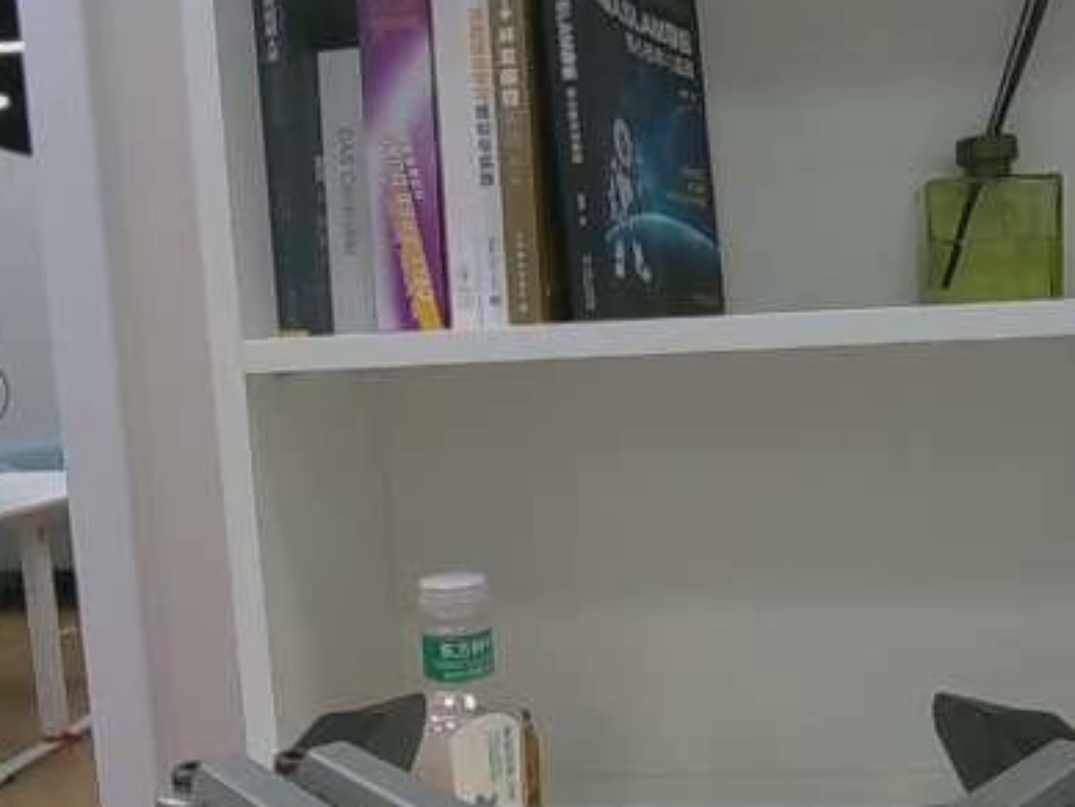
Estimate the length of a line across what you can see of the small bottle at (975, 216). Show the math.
Real size ≈ 9.1 cm
Opposite edges: (924, 216), (1059, 216)
Size in pixels = 1059 - 924 = 135 px
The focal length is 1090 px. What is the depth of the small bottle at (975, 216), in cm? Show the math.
Distance from the camera = focal length × real size / size in pixels = 1090 × 9.1 / 135 = 73.5 cm
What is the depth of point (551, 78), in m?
0.608
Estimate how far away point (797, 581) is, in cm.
82.1
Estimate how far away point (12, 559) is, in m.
4.807
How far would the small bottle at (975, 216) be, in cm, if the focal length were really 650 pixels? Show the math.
Distance from the camera = focal length × real size / size in pixels = 650 × 9.1 / 135 = 43.8 cm
